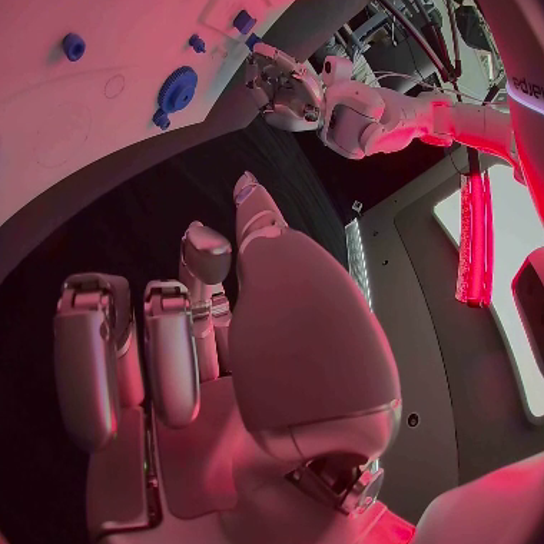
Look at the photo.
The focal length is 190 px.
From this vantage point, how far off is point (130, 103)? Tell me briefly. Measured from the camera, point (130, 103) is 5.8 inches away.
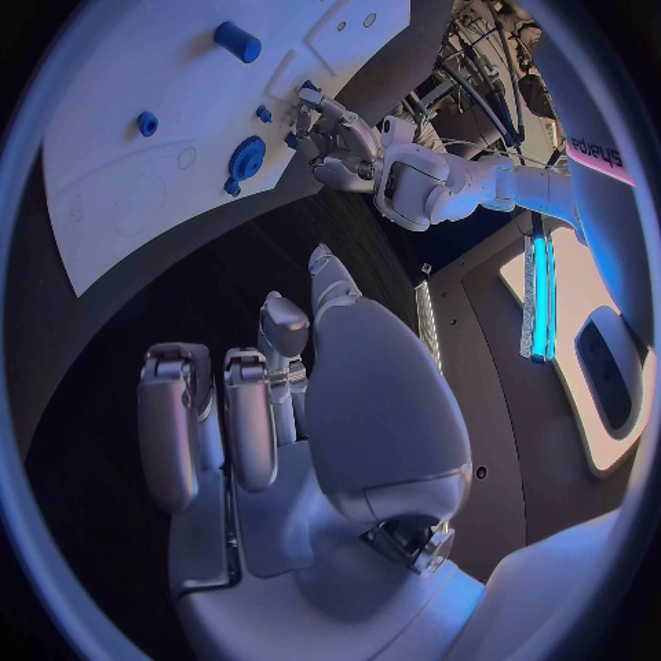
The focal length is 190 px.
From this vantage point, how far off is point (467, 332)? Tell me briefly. Measured from the camera, point (467, 332) is 61.9 inches away.
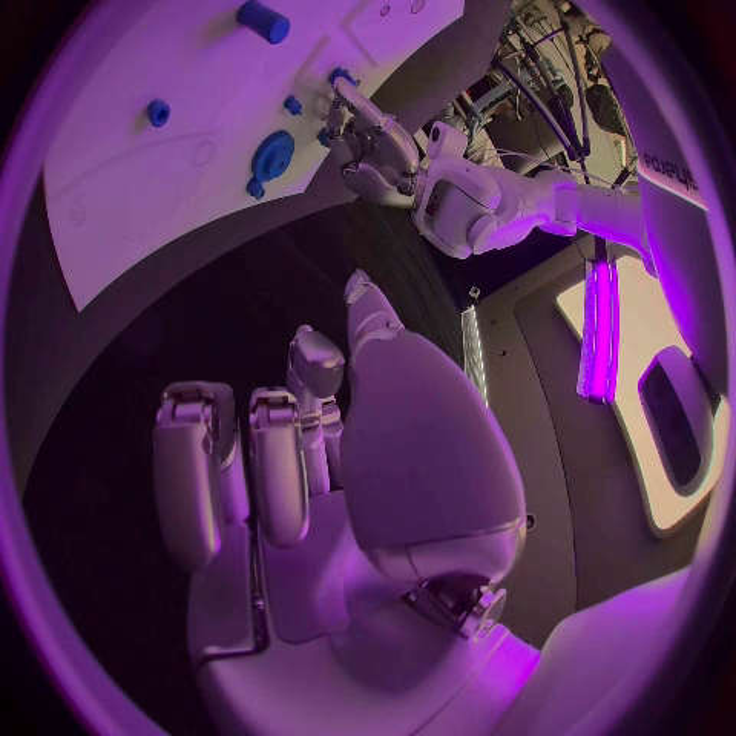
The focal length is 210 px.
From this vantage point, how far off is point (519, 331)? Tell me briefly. Measured from the camera, point (519, 331) is 69.6 inches away.
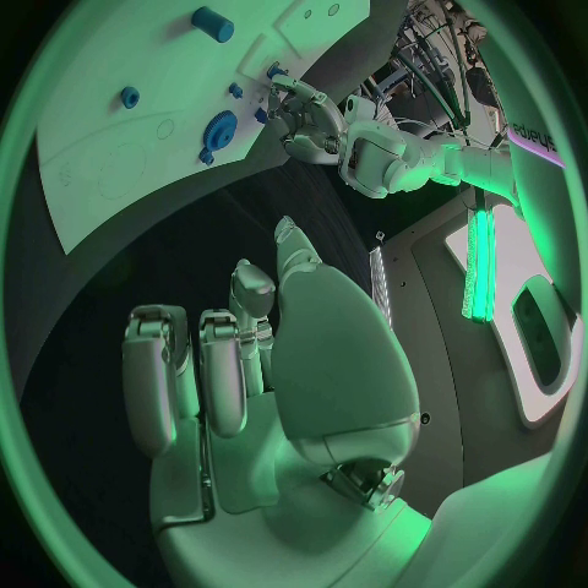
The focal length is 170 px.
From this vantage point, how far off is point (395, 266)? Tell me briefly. Measured from the camera, point (395, 266) is 79.8 inches away.
